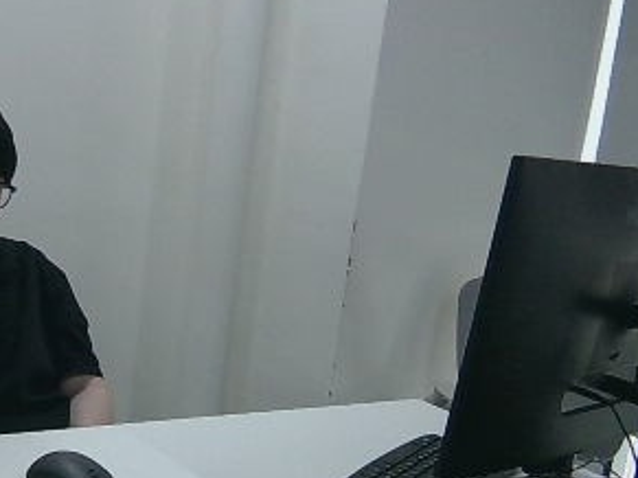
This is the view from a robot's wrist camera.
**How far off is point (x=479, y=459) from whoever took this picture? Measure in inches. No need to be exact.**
41 in.

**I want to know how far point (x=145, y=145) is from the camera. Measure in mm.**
2741 mm.

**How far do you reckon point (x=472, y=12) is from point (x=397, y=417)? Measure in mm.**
1191 mm.

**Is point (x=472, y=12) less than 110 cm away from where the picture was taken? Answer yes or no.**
No.

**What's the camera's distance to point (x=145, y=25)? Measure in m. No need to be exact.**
2.68 m.

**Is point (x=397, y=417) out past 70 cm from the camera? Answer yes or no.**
Yes.

